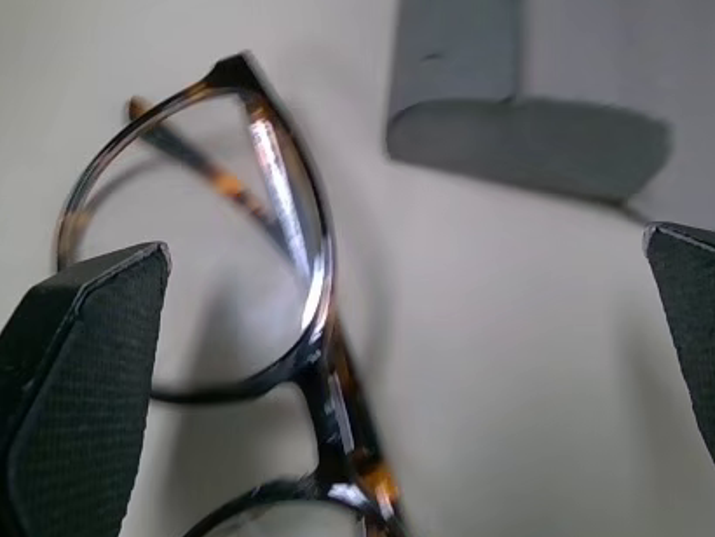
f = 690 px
[request] What distance separates the surface at (x=129, y=455) from the surface at (x=285, y=304), in centimeters?
[reply] 5.1 cm.
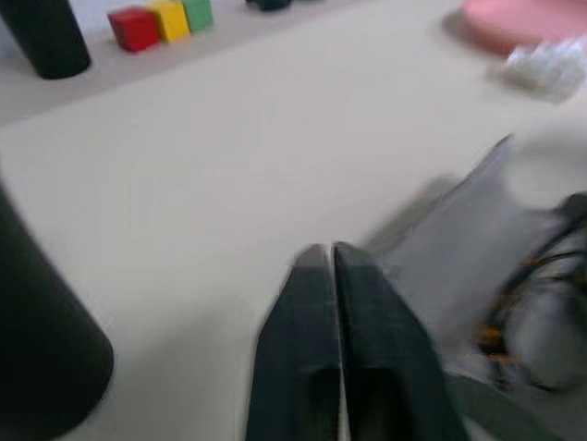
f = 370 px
[request] What distance separates the surface at (x=291, y=295) from the surface at (x=531, y=380), in centimeters?
[reply] 15.6 cm.
